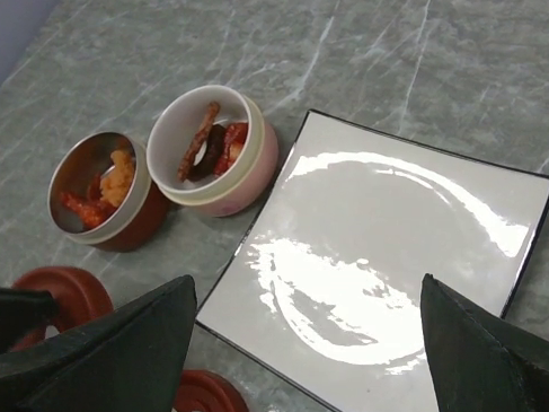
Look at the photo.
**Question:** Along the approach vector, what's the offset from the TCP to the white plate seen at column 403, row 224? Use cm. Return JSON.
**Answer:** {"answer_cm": 14.7}

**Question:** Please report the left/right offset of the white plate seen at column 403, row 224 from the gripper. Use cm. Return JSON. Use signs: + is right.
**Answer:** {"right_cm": 6.8}

